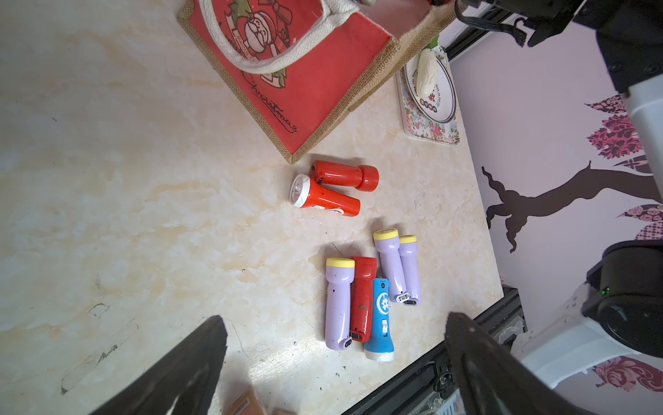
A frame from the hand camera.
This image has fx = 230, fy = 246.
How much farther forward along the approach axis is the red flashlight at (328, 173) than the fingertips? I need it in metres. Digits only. 0.292
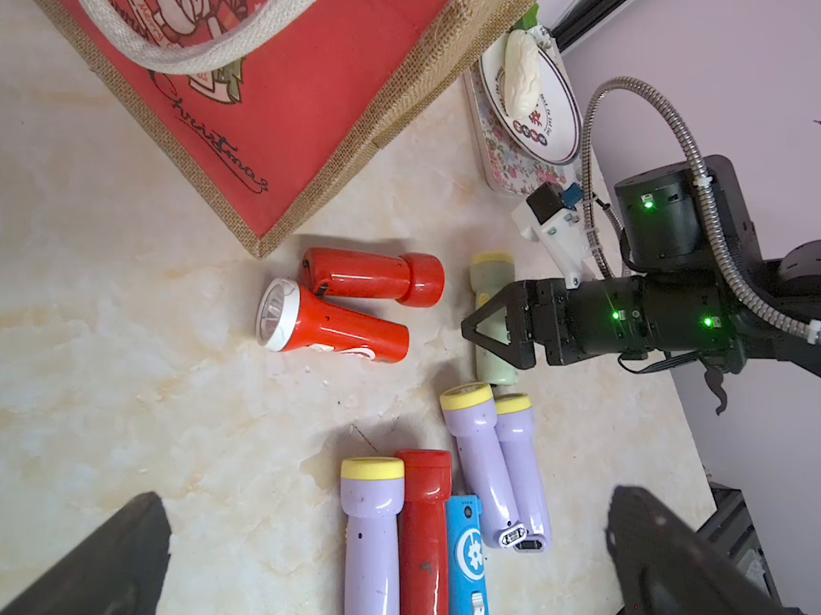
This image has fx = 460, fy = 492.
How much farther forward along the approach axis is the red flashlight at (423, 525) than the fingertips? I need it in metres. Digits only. 0.156
